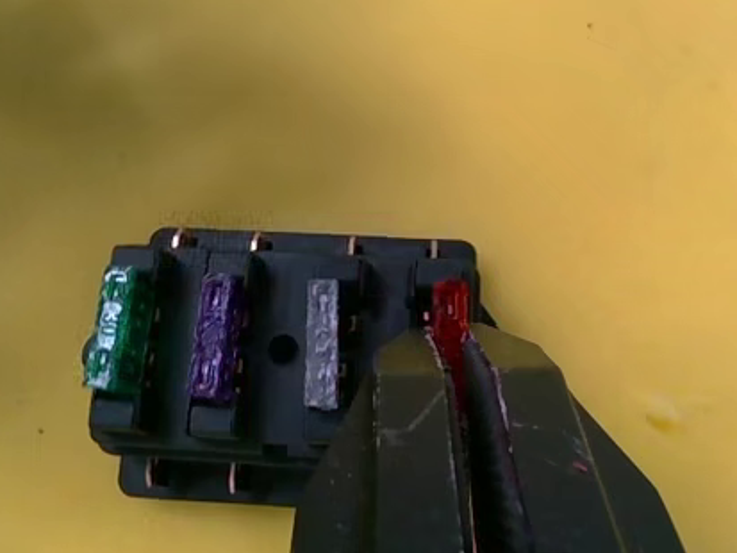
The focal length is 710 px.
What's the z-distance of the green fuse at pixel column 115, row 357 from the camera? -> Approximately 118 mm
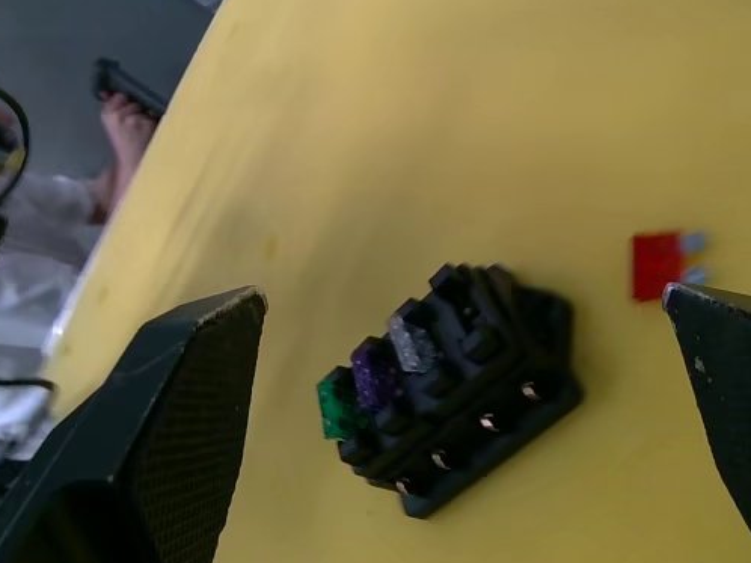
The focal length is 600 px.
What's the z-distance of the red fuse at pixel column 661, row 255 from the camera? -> Approximately 139 mm
